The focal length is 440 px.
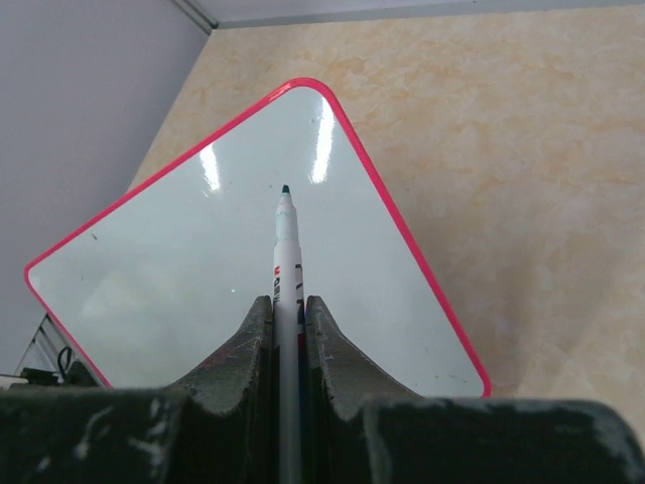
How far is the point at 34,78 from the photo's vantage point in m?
0.787

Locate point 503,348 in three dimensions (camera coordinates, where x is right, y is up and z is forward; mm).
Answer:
(164, -97, 400)

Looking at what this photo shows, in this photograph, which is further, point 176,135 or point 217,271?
point 176,135

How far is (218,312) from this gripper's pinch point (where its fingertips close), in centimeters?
26.4

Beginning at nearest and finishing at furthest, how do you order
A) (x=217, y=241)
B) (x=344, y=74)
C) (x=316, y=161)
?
(x=316, y=161)
(x=217, y=241)
(x=344, y=74)

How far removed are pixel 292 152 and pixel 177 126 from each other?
64.9 cm

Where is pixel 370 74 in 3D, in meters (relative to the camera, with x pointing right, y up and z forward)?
(0.067, 0.238, 0.621)

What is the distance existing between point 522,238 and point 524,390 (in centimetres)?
14.1

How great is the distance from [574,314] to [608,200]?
10.8 cm

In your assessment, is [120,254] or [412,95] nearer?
[120,254]

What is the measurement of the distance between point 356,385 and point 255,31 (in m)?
0.890

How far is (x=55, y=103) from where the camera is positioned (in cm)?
82.4

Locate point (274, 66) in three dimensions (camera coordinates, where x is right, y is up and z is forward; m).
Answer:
(-0.085, 0.309, 0.764)

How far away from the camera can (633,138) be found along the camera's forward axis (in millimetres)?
402

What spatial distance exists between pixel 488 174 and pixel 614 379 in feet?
0.730

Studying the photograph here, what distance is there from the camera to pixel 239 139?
32.6 centimetres

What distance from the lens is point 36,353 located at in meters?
0.890

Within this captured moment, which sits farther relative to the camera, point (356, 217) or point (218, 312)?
point (218, 312)

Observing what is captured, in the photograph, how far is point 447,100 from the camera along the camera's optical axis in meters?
0.531

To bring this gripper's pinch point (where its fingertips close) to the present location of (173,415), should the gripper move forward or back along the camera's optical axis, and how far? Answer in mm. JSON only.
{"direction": "back", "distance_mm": 116}

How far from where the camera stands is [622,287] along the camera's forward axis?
366 mm

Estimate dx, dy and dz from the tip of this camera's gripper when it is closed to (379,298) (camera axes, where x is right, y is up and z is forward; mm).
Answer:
(55, -25, 206)

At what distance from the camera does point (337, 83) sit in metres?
0.653

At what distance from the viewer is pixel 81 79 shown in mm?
843

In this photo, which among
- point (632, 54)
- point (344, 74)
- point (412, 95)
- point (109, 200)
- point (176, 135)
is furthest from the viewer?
point (109, 200)

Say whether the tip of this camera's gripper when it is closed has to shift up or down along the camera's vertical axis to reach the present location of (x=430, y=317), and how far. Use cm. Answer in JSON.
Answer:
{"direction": "down", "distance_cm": 3.8}

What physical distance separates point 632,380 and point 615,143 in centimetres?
21.1
